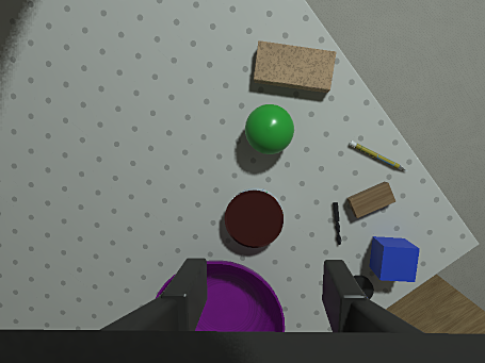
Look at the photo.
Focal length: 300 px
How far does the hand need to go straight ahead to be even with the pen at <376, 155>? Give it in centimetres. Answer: 32.9 cm
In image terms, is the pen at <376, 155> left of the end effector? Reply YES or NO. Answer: NO
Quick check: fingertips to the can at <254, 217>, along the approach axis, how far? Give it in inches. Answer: 11.9 in
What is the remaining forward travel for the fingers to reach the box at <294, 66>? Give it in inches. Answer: 12.7 in
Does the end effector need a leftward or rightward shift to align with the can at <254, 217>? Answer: left
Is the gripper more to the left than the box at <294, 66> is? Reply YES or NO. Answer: YES
